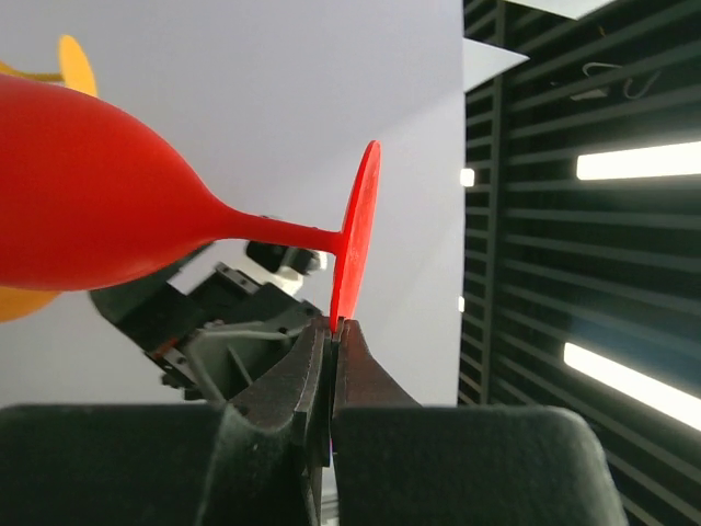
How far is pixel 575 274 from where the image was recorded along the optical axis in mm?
2111

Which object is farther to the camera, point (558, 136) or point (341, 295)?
point (558, 136)

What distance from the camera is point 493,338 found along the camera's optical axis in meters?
2.76

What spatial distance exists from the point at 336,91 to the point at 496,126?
2.15m

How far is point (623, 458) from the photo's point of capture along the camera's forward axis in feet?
6.06

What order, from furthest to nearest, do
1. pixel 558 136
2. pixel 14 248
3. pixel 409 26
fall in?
pixel 558 136 > pixel 409 26 > pixel 14 248

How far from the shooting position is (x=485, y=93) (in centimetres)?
286.7

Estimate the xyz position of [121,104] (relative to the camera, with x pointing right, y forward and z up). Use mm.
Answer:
(-393, 717, 276)

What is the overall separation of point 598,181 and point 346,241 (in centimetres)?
219.0

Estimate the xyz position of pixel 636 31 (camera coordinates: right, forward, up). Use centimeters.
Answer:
(120.0, 180.1, 100.5)

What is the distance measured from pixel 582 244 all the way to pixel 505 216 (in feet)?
2.23

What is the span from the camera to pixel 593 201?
2.06 m

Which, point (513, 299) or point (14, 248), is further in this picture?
point (513, 299)

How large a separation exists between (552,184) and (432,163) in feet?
5.47

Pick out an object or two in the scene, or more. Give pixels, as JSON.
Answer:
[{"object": "red wine glass", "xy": [99, 208]}]

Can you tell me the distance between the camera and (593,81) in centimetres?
201.5

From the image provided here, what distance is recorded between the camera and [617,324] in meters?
1.84

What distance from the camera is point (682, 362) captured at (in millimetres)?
1614
